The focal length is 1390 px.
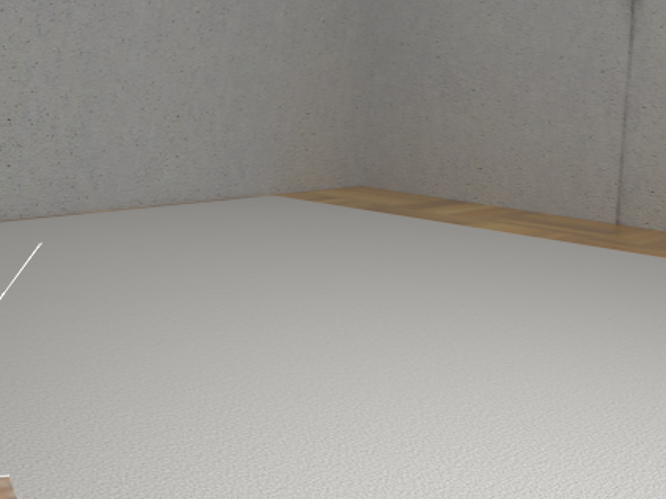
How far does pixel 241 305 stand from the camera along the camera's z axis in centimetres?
399

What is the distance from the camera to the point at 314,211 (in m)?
5.97

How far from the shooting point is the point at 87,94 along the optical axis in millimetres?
5414

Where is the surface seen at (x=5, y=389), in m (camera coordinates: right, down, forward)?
(-0.66, 0.28, 3.02)

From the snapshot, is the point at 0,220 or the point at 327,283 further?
the point at 0,220

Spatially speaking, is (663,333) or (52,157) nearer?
(663,333)

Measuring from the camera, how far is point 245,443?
2747 mm

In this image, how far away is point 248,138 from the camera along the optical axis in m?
6.23

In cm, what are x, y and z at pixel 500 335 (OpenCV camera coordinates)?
(45, 23, 379)

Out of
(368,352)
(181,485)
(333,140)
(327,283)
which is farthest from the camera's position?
(333,140)

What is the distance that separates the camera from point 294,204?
6.12 m

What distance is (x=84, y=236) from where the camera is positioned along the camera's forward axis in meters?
4.97

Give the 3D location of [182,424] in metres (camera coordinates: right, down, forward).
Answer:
(-0.29, 0.33, 2.85)

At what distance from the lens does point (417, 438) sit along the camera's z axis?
283 centimetres

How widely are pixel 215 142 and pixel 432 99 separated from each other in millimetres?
1190

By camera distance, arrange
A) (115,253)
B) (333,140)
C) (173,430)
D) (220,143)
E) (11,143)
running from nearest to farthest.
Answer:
(173,430), (115,253), (11,143), (220,143), (333,140)

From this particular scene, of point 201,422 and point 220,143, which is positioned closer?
point 201,422

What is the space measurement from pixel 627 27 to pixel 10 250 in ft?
9.48

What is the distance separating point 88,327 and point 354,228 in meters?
2.06

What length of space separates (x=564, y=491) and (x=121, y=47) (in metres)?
3.43

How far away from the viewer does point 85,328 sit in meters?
3.60

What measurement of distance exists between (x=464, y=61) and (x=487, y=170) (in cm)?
53

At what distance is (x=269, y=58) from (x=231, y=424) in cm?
358
